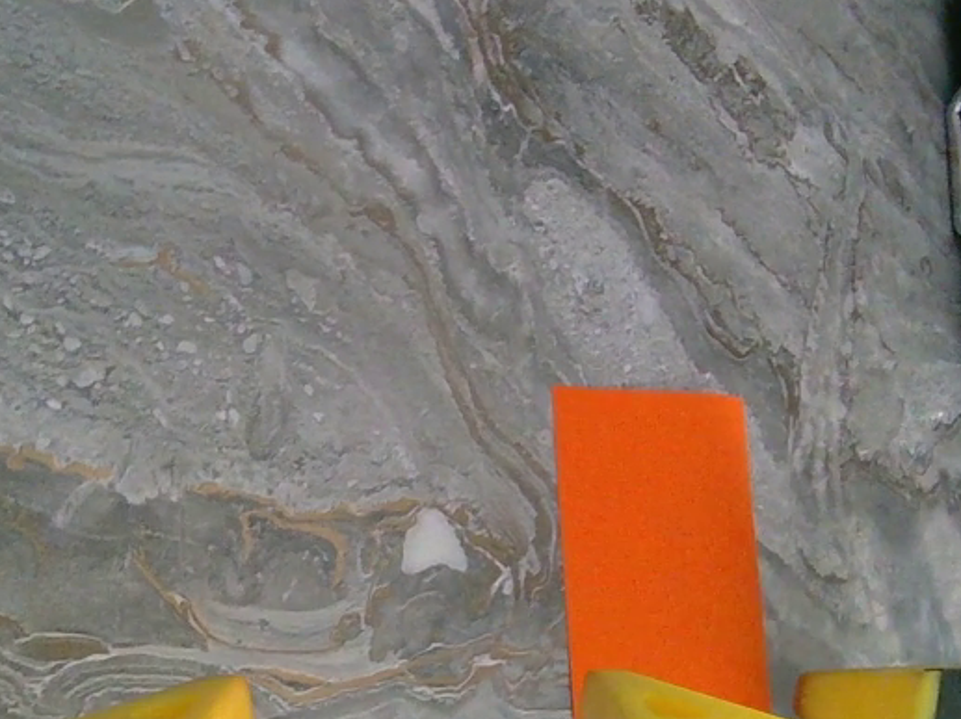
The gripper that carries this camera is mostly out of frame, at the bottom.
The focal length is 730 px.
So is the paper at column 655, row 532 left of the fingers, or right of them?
right
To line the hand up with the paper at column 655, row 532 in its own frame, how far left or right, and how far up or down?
right 3.3 in, down 2.6 in
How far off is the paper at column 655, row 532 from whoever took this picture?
9.9 in
